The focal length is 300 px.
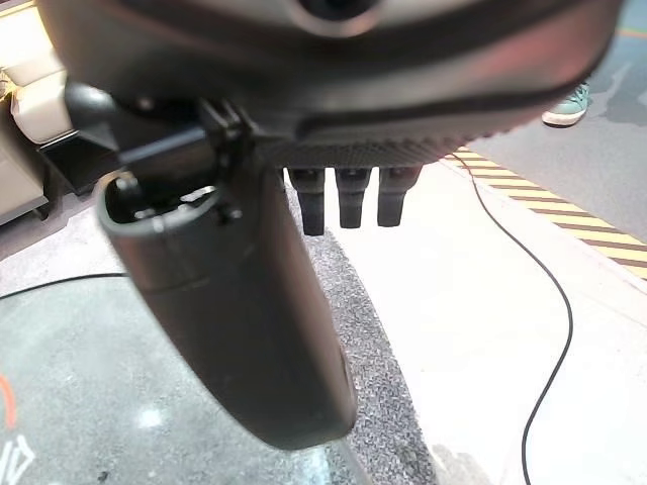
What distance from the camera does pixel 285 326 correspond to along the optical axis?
70 mm

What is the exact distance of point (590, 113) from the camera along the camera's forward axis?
0.864 m

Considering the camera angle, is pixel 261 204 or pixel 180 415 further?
pixel 180 415

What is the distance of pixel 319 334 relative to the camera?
0.081 metres

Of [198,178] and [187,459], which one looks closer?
[198,178]

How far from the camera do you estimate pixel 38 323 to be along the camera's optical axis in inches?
27.65

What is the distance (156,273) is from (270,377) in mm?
37

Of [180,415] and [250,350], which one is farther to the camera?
[180,415]

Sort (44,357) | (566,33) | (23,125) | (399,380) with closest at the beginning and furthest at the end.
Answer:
(566,33), (399,380), (44,357), (23,125)

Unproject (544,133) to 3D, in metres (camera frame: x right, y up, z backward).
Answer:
(0.607, 0.323, -0.841)

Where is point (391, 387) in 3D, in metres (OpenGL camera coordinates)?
(0.094, -0.192, -0.425)

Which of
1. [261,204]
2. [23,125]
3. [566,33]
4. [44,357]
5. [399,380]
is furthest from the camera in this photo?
[23,125]

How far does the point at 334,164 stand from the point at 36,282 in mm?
1107

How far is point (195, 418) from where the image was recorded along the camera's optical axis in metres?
0.487

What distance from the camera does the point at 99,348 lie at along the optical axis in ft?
2.019

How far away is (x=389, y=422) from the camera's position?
39.7 centimetres

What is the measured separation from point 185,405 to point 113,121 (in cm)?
56.9

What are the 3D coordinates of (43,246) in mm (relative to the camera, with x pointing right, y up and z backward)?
(-886, 14, -947)

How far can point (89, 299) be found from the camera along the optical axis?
2.396ft

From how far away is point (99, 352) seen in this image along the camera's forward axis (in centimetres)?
60.7

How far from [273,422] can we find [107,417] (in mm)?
613

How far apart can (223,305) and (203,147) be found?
31 millimetres
